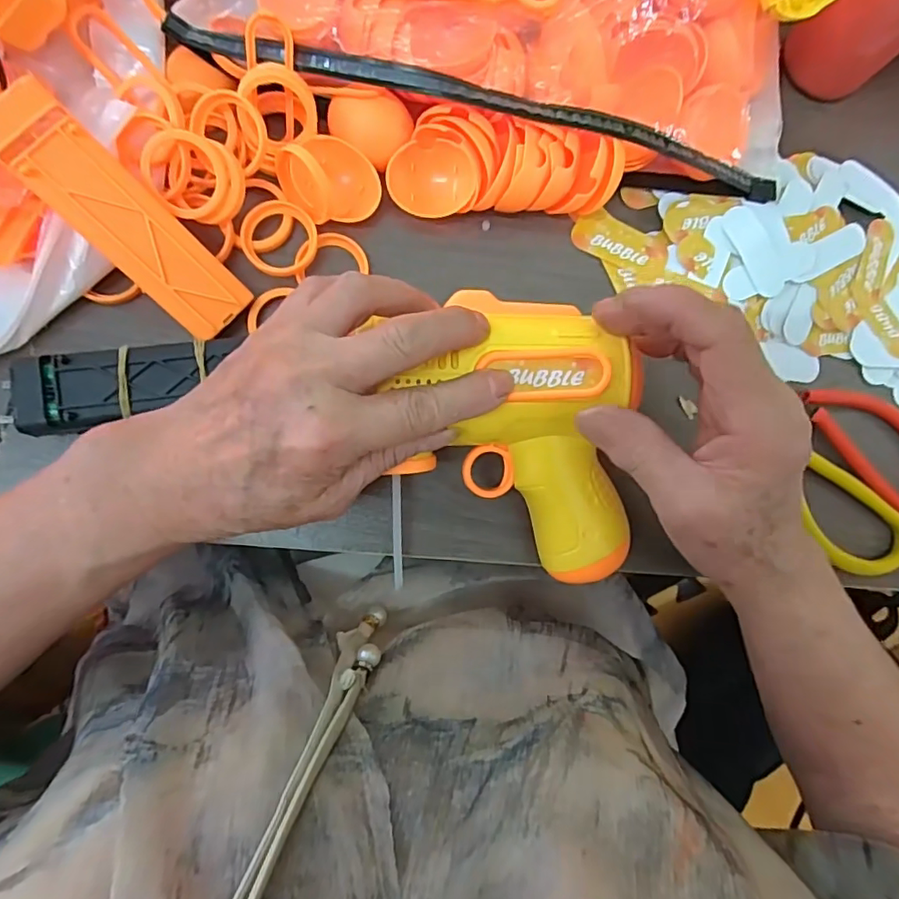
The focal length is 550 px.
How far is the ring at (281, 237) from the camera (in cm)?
26.5
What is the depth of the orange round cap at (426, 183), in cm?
27.7
